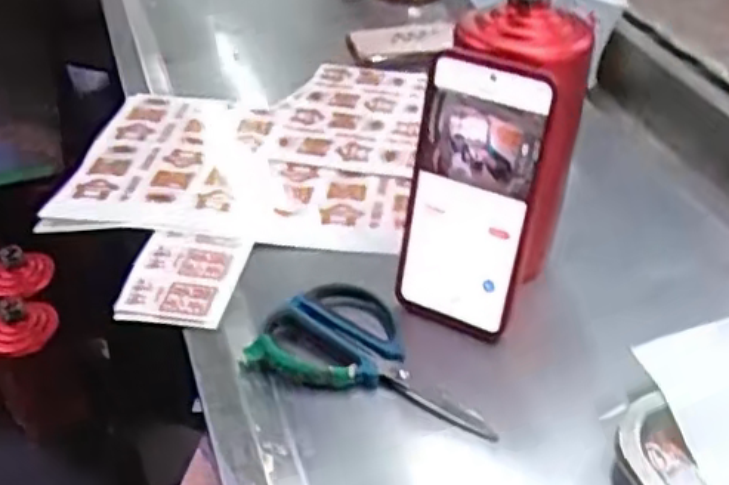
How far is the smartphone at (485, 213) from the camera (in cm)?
52.9
